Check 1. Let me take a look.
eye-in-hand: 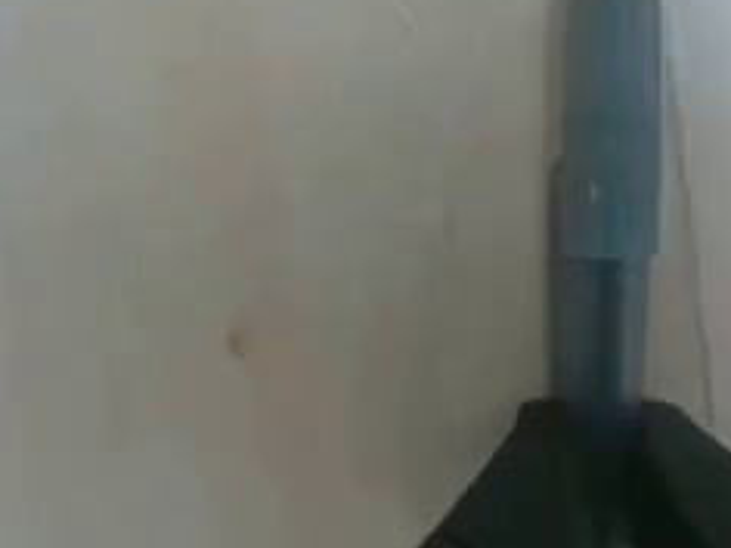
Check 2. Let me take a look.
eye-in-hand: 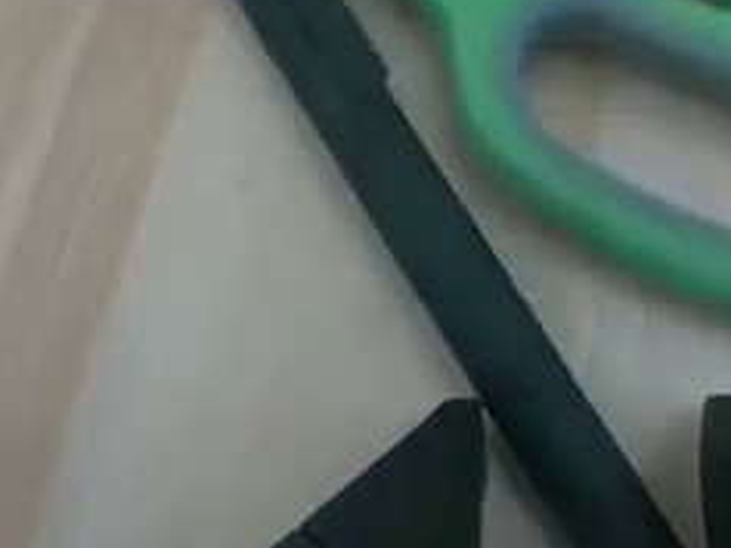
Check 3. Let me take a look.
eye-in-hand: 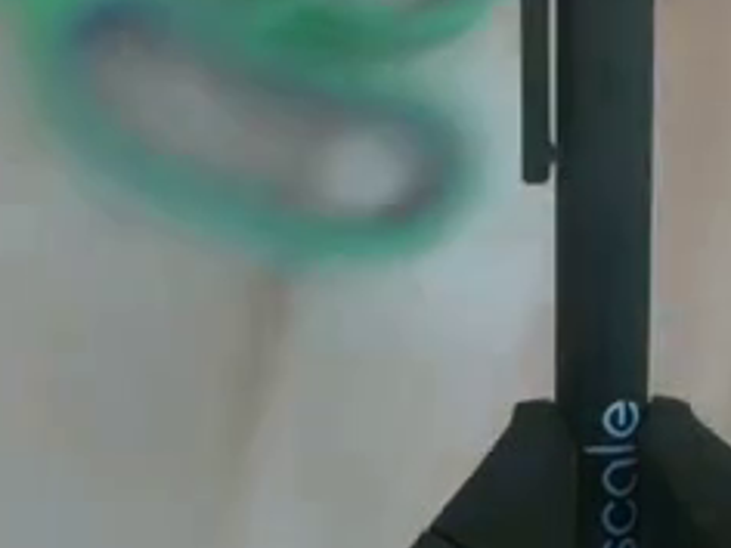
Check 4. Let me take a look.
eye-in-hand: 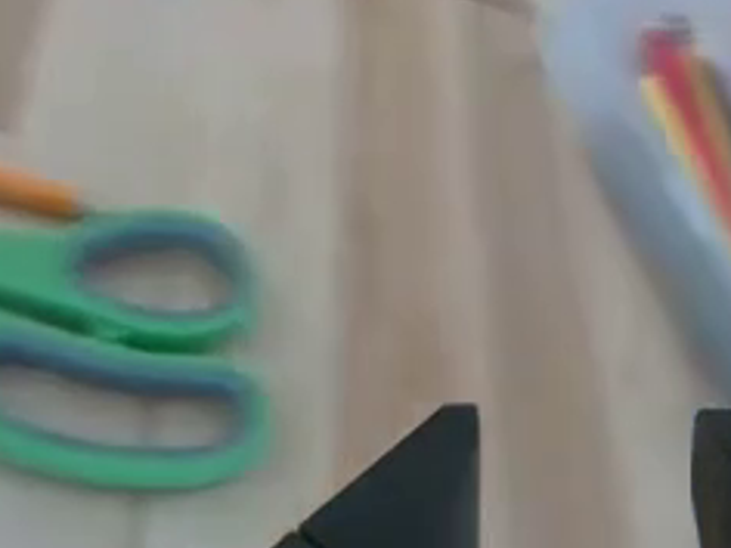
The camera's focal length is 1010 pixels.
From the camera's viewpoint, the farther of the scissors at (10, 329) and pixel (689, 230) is pixel (689, 230).
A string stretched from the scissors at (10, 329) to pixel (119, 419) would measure 0.031 m.
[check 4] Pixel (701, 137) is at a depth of 0.356 m.
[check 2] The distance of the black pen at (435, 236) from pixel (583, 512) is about 0.032 m.
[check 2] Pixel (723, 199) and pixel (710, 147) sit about 0.006 m from each other.
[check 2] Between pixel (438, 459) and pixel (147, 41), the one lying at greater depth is pixel (147, 41).
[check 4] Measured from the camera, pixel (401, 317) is 0.284 m away.
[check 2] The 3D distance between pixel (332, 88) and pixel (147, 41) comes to 0.024 m.
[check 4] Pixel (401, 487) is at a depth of 0.084 m.
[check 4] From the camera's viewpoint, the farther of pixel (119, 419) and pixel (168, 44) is pixel (168, 44).
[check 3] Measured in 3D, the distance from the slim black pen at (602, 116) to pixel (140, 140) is 0.083 m.
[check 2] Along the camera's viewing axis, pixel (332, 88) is 0.113 m out.
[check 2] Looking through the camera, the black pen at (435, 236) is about 0.106 m away.
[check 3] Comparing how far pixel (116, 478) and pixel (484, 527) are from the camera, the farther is pixel (116, 478).
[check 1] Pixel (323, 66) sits 0.096 m from the camera.
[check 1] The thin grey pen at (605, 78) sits 0.093 m from the camera.
